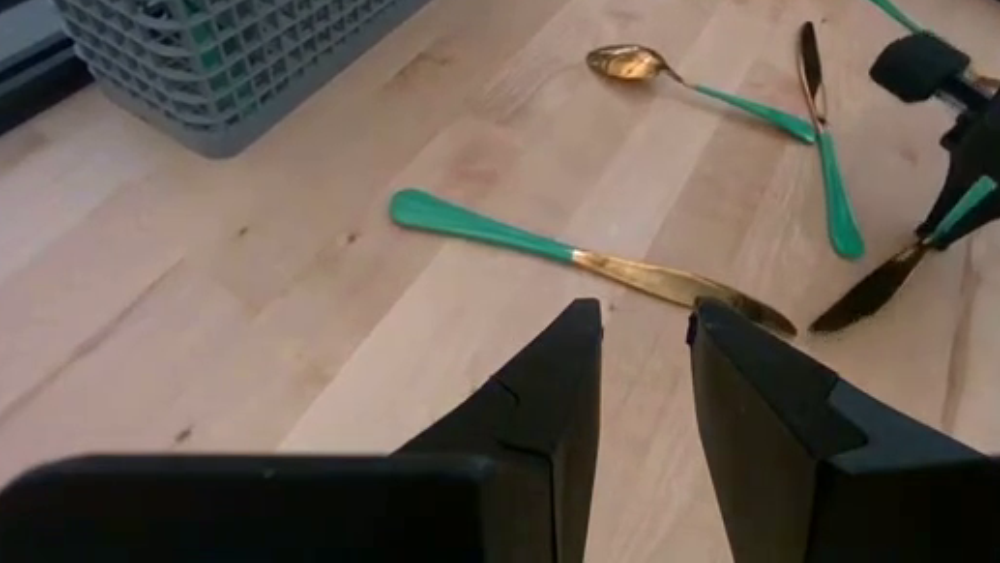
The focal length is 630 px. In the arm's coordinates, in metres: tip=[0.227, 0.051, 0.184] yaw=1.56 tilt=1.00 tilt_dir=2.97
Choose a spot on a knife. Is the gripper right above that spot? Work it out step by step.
Knife: pixel (881, 285)
Where the gripper would land: (510, 528)
Error right in the image ≈ 0.210 m
Error up in the image ≈ 0.138 m
Image right, in the arm's axes = (cos(yaw), sin(yaw)) = (cos(1.56), sin(1.56)) = (0.011, 1.000)
Image up, in the arm's axes = (-sin(yaw), cos(yaw)) = (-1.000, 0.011)
Move = error right · image right + error up · image up = 0.210 · (0.011, 1.000) + 0.138 · (-1.000, 0.011) = (-0.136, 0.212) m
New position = tip + move = (0.227, 0.051) + (-0.136, 0.212) = (0.091, 0.263) m
Length of the move = √((-0.136)² + 0.212²) = 0.252 m
Lined up (within 0.02 m)? 0.252 ≥ 0.02, so no
